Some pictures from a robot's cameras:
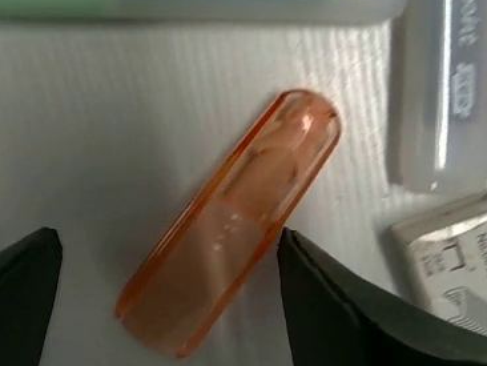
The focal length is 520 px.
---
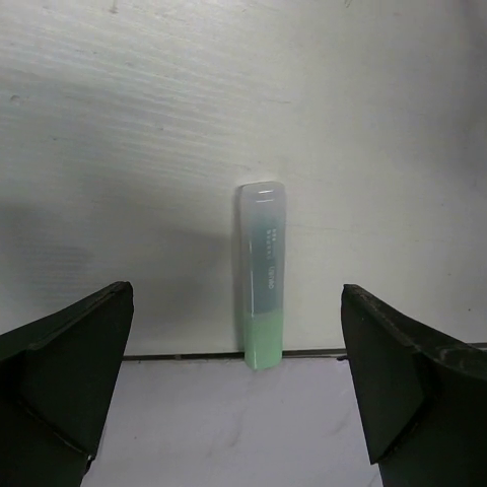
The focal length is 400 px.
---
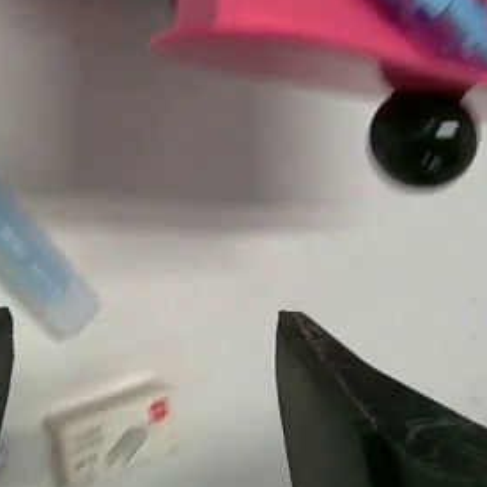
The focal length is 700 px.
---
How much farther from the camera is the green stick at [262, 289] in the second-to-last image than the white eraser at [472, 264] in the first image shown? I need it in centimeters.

8.3

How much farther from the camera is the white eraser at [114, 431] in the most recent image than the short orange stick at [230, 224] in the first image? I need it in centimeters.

15.2

